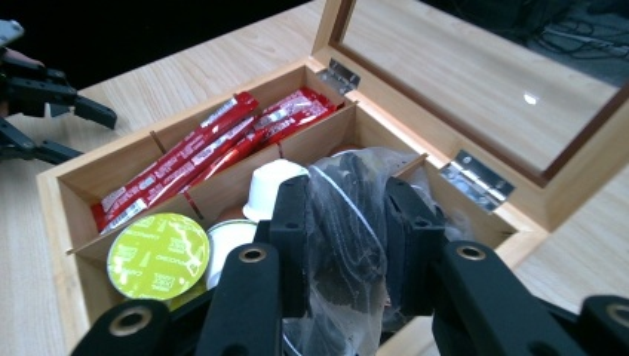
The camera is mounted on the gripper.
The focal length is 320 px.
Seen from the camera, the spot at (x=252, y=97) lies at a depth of 25.3 centimeters.
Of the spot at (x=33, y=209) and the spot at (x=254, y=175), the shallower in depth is the spot at (x=254, y=175).
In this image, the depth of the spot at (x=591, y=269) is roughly 23.0 centimeters.
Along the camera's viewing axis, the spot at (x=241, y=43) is 45.4 centimeters out.
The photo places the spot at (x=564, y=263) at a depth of 23.4 centimeters.
